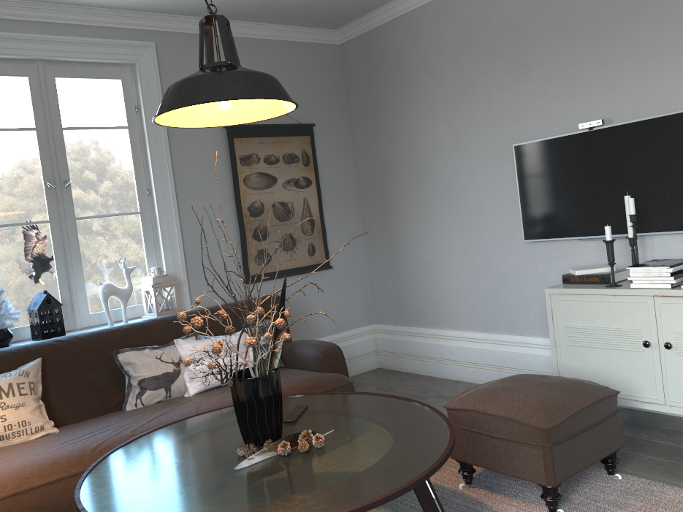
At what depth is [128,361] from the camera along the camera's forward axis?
329cm

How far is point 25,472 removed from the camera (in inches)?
101

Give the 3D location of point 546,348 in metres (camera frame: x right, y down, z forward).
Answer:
(1.27, 0.57, 4.05)

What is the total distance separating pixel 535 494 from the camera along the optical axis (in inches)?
106

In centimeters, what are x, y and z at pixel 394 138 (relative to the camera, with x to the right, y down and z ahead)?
(40, -89, 489)

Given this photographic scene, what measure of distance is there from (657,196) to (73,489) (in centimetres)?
308

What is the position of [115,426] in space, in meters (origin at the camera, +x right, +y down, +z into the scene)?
(-1.03, 0.78, 2.96)

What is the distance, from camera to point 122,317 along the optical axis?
4.13 meters

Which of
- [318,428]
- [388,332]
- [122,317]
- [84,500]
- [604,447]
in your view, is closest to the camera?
[84,500]

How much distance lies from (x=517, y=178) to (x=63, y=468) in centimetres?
295

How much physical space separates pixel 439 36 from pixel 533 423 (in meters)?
2.87

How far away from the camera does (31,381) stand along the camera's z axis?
10.0 feet

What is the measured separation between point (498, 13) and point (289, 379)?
256 centimetres

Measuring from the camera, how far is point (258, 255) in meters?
4.68

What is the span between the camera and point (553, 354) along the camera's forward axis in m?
3.43

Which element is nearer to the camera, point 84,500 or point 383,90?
point 84,500

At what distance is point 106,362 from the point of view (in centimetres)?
340

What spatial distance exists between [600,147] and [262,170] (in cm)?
229

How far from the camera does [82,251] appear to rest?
3995 millimetres

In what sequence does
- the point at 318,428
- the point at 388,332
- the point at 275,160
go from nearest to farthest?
the point at 318,428
the point at 275,160
the point at 388,332

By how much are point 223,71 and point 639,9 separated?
2.41 meters

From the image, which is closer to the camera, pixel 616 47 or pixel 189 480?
pixel 189 480

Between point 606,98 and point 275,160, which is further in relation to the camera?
point 275,160
